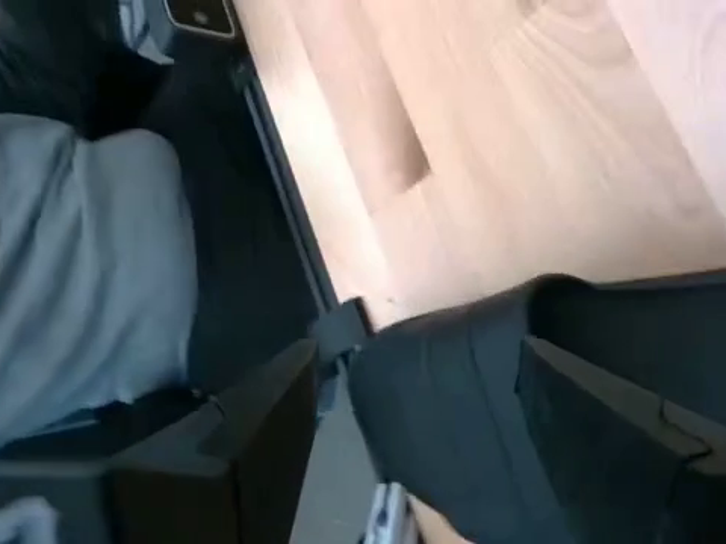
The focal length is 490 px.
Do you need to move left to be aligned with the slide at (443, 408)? no
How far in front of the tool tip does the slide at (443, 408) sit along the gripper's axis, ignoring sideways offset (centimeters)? 5.4
